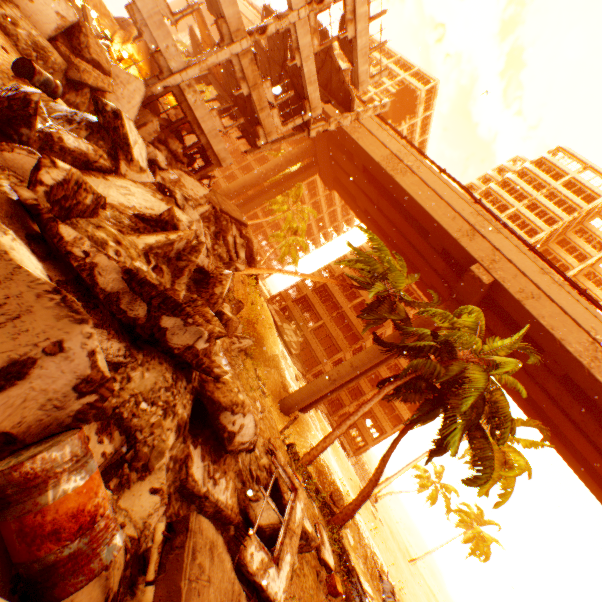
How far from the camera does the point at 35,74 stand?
742cm

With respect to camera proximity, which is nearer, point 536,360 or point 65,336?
point 65,336

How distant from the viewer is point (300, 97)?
1909 centimetres

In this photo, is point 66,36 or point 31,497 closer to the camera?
point 31,497

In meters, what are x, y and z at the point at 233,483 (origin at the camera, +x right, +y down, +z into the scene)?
(-1.16, 3.14, 5.54)

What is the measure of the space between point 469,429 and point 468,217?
15.9 metres

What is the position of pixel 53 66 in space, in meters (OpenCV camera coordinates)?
(-7.00, -6.64, 9.06)

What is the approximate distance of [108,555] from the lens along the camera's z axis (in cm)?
215

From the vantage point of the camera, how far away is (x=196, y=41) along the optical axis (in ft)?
77.1

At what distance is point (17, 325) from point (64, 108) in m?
7.60

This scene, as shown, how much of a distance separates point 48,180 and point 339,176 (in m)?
38.4

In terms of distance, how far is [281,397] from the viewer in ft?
86.2

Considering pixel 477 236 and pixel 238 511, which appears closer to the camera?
pixel 238 511

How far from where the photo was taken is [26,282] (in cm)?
232

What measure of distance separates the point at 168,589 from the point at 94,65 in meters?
14.1

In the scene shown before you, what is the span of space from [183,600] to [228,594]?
1.07 m

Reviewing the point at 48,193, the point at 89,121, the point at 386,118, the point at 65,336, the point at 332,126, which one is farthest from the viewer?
the point at 386,118

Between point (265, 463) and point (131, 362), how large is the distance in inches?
202

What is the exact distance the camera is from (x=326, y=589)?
8152 millimetres

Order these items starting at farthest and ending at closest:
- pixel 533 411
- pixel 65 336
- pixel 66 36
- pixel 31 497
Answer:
pixel 533 411
pixel 66 36
pixel 65 336
pixel 31 497

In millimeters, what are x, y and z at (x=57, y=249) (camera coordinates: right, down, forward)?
(-2643, -560, 3488)

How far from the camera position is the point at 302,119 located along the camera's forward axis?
18698 millimetres

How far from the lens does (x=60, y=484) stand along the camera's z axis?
203 centimetres
